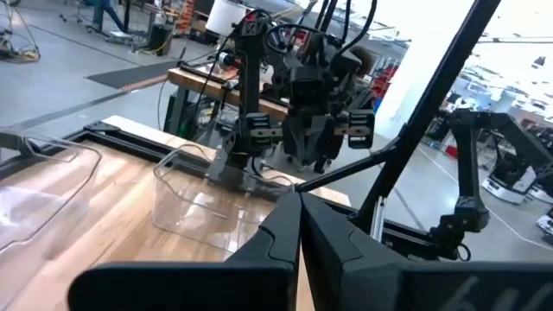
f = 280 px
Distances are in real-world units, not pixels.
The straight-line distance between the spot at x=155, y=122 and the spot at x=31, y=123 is 40.5 inches.
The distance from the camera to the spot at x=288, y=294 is 1.4 inches.
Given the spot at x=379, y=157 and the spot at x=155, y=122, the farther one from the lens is the spot at x=155, y=122.
